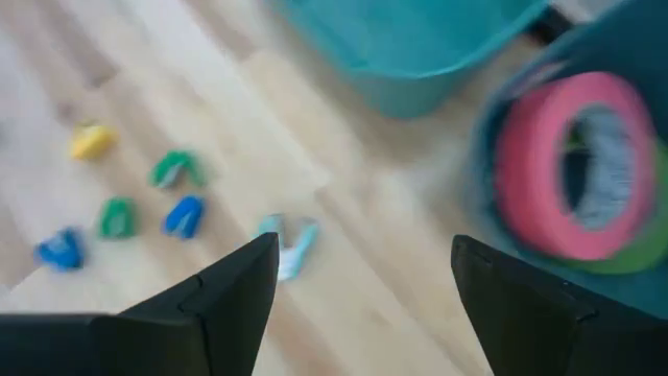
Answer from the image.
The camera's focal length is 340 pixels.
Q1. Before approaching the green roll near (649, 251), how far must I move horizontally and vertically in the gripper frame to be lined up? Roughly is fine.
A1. The gripper should go 23 centimeters to the right and 8 centimeters down.

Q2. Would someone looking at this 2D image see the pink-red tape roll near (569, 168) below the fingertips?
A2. No.

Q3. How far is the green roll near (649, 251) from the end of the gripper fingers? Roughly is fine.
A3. Approximately 27 centimeters.

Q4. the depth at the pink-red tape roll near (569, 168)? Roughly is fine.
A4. Close to 26 centimeters.

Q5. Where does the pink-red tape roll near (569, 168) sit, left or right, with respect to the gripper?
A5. It's right for the pink-red tape roll near (569, 168).

